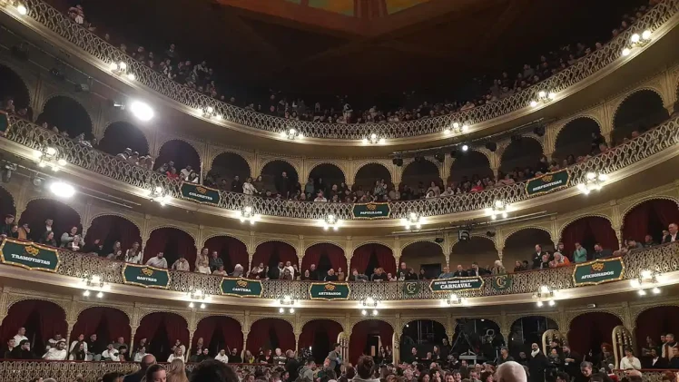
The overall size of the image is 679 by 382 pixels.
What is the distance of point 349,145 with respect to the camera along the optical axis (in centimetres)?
2200

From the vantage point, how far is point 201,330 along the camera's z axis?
1995 cm

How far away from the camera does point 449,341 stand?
20.3 meters

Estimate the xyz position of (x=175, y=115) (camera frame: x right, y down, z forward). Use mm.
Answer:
(-6061, -2787, 19156)

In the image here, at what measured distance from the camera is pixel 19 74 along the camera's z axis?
1630 cm

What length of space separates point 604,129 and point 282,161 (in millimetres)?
12957

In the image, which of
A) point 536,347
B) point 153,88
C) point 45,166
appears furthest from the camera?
point 153,88

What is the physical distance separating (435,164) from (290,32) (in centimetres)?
842

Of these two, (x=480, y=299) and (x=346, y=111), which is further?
(x=346, y=111)

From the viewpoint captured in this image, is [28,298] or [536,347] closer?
[536,347]

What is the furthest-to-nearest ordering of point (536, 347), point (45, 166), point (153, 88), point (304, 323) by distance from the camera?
point (304, 323) > point (153, 88) > point (45, 166) > point (536, 347)

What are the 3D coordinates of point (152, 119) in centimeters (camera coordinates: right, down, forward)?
(-701, -270, 1947)

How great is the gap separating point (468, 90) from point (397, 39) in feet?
16.2

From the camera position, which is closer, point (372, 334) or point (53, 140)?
point (53, 140)

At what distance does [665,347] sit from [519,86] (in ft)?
35.3

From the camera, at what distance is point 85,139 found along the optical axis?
18062mm

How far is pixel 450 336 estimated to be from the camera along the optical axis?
20.5 m

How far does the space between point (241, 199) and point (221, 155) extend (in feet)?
11.9

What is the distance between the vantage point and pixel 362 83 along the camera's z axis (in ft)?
83.6

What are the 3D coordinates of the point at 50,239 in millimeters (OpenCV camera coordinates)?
(-8340, 1388, 14938)

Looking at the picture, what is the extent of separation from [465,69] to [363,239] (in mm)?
9162

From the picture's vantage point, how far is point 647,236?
575 inches

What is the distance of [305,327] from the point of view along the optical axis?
21703mm
